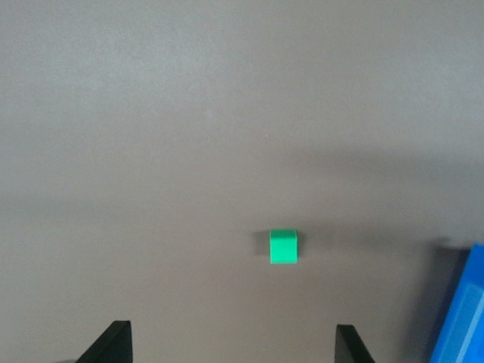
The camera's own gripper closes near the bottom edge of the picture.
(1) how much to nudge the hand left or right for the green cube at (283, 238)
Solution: 4.6 centimetres to the right.
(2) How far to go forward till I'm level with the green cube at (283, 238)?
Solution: 28.3 centimetres.
